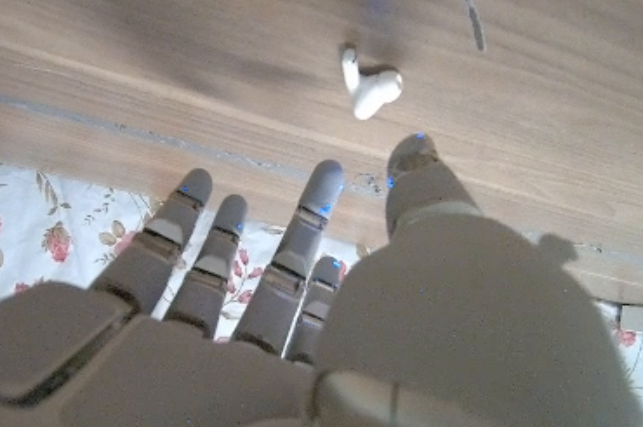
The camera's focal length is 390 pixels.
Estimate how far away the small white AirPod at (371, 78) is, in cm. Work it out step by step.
True size ≈ 2.2 cm
Edge pixels: (346, 86), (396, 72)
Apparent size = √((396 − 346)² + (86 − 72)²) = 52 px
Distance from the camera = focal length × true size / apparent size = 390 × 2.2 / 52 = 16.5 cm
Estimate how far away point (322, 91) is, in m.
0.188
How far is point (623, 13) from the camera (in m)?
0.114
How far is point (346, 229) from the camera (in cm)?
51.9
